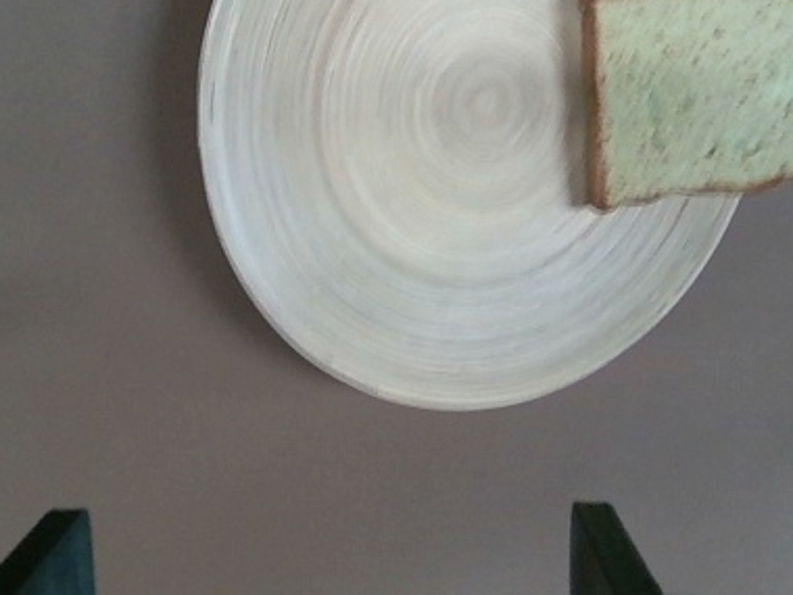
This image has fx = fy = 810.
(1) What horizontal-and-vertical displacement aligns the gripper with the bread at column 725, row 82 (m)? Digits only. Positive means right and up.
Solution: (0.184, 0.108)
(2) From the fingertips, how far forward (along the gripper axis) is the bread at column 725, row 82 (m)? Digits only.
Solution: 0.260
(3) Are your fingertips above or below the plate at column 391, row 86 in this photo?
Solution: below
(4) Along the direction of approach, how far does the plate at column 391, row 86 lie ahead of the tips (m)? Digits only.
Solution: 0.239
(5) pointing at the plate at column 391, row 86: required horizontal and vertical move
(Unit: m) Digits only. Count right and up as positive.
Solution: (0.012, 0.104)
